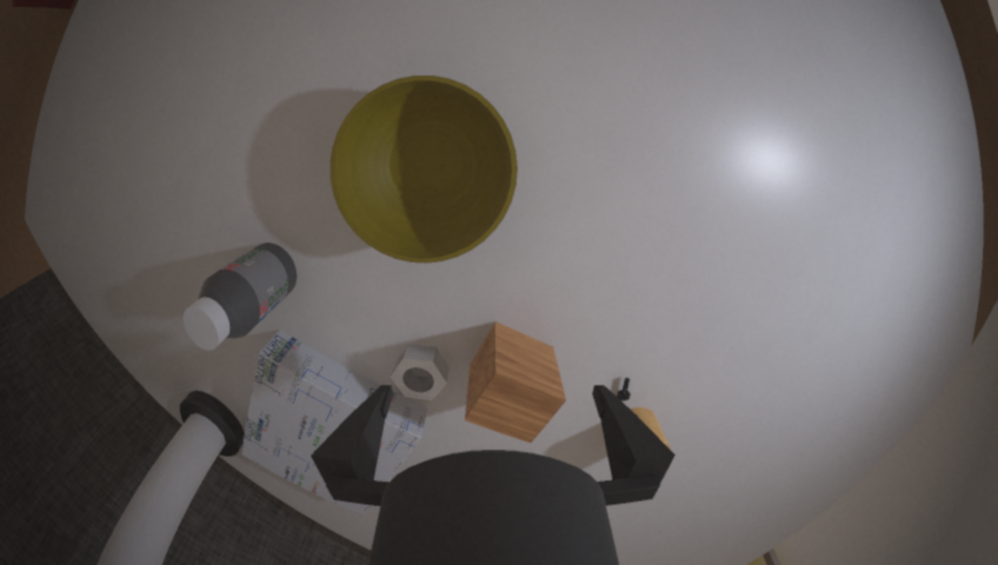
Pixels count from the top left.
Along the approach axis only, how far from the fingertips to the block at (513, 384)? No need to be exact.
Approximately 5 cm.
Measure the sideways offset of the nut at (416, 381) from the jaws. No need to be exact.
Left by 6 cm.
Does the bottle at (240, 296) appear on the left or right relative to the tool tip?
Left.
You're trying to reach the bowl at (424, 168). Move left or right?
Left.
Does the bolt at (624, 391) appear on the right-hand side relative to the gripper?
Yes.
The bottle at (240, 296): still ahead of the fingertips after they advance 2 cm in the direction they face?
Yes.
